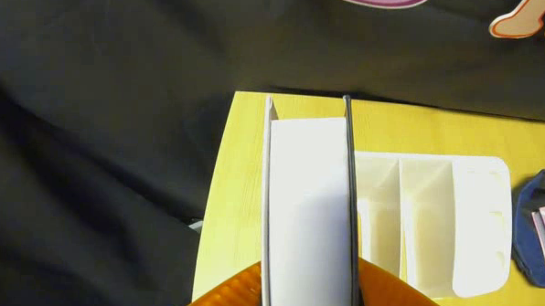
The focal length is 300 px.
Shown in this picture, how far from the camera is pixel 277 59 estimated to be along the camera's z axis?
481mm

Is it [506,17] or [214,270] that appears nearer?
[506,17]

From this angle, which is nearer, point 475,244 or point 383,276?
point 383,276

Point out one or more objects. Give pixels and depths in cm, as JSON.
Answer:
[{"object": "yellow bench", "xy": [460, 136], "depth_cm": 57.5}, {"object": "white book", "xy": [310, 246], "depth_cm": 11.4}, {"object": "white bookshelf", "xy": [451, 223], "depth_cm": 34.1}]

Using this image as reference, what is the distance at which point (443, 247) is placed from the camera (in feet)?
1.151

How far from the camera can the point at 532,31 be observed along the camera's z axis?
0.283 m

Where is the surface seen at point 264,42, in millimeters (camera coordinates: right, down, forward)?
(-17, -199, 437)

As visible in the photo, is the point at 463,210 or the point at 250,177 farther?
the point at 250,177

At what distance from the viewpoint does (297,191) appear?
12.6 cm

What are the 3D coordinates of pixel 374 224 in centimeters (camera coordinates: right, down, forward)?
(17.3, 14.3, 47.2)

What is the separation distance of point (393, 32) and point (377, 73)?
118 millimetres

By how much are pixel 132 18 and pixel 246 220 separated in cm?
41.8

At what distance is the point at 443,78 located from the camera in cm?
46.4

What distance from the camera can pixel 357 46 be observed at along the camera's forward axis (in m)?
0.421

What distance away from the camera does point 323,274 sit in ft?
0.352

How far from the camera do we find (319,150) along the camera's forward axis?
133mm

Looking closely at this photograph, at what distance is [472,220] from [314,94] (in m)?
0.412

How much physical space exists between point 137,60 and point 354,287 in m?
0.480
